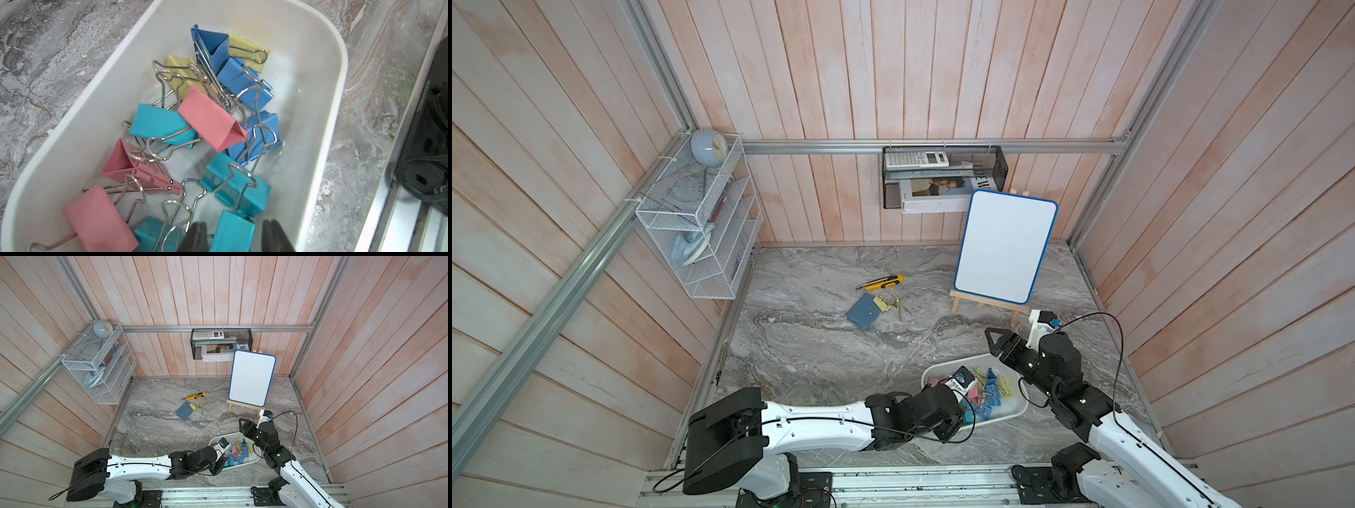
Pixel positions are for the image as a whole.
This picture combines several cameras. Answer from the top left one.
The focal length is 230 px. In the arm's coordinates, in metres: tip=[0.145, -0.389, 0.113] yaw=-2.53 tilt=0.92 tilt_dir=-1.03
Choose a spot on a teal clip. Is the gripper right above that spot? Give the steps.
Teal clip: at (227, 247)
Going straight down, the gripper lands at: (226, 224)
Gap right in the picture: about 0.000 m
Gap up in the picture: about -0.012 m
Picture right, in the arm's axes = (cos(yaw), sin(yaw)) = (cos(-2.53), sin(-2.53)) = (-0.819, -0.574)
Picture up, in the arm's axes = (-sin(yaw), cos(yaw)) = (0.574, -0.819)
Move = gap right * picture right + gap up * picture up = 0.000 * (-0.819, -0.574) + (-0.012) * (0.574, -0.819) = (-0.007, 0.010) m
Target = tip + move = (0.145, -0.389) + (-0.007, 0.010) = (0.138, -0.379) m
Length of the move = sqrt((-0.007)^2 + 0.010^2) = 0.012 m
Lined up (within 0.02 m)? 0.012 < 0.02, so yes
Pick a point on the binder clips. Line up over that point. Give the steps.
Binder clips: at (212, 120)
Going straight down, the gripper lands at: (226, 224)
Gap right in the picture: about -0.011 m
Gap up in the picture: about 0.063 m
Picture right, in the arm's axes = (cos(yaw), sin(yaw)) = (cos(-2.53), sin(-2.53)) = (-0.819, -0.574)
Picture up, in the arm's axes = (-sin(yaw), cos(yaw)) = (0.574, -0.819)
Move = gap right * picture right + gap up * picture up = -0.011 * (-0.819, -0.574) + 0.063 * (0.574, -0.819) = (0.045, -0.045) m
Target = tip + move = (0.145, -0.389) + (0.045, -0.045) = (0.190, -0.434) m
Length of the move = sqrt(0.045^2 + (-0.045)^2) = 0.064 m
Already lined up (within 0.02 m)? 0.064 >= 0.02, so no
